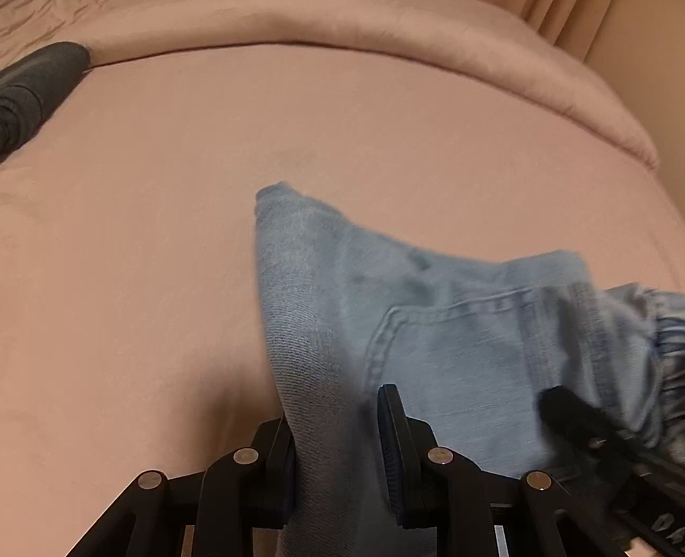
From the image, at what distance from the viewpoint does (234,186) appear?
0.206 metres

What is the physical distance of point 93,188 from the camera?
19.2 cm

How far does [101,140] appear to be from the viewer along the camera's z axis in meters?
0.223

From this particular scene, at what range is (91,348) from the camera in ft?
0.443

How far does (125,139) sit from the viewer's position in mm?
225

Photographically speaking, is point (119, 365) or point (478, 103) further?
point (478, 103)

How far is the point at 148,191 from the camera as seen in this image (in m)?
0.196

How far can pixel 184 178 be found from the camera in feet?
0.674

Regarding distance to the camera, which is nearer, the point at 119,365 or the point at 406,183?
the point at 119,365

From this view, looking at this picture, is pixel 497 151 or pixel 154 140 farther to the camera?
pixel 497 151

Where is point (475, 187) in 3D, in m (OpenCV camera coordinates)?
(0.106, -0.075, 0.243)

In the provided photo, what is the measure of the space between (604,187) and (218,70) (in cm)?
49.3

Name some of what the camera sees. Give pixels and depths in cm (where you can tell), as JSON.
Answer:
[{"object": "pink bed", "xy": [140, 221], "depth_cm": 18.1}, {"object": "bunched pink duvet", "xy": [352, 25], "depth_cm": 34.7}, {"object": "rolled dark garment", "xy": [11, 100]}]

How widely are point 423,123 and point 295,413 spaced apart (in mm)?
288

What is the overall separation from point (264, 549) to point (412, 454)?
0.088m

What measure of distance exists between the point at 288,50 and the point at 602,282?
443mm

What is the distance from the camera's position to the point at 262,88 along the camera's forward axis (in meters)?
0.285

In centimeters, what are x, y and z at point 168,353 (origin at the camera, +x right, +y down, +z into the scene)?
(-8.7, 3.6, 14.3)
